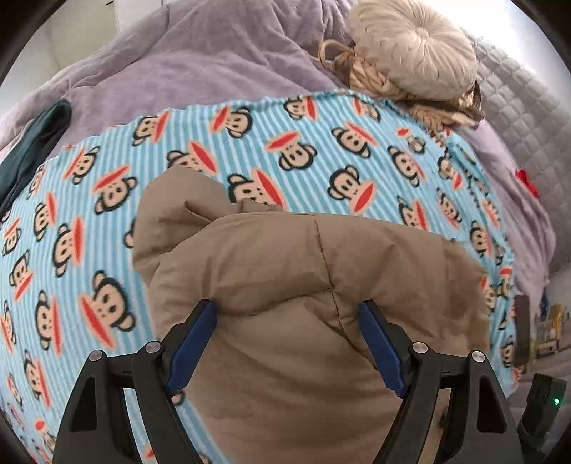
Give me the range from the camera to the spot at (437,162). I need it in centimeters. 36.9 centimeters
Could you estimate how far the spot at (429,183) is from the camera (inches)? 13.4 inches
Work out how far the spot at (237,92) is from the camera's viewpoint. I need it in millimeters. 359 millimeters
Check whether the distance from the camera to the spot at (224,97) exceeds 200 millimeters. Yes
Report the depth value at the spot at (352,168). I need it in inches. 12.9 inches
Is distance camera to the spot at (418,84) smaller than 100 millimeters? No
